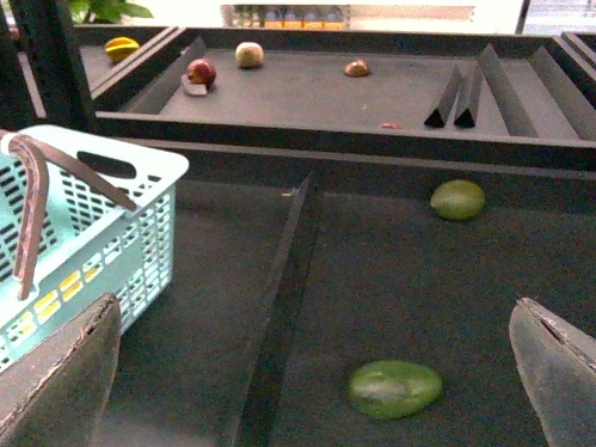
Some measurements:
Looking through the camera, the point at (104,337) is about 4 in away.
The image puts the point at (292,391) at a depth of 22 in.
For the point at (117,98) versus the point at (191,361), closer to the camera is the point at (191,361).
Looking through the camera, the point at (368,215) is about 33 in away.
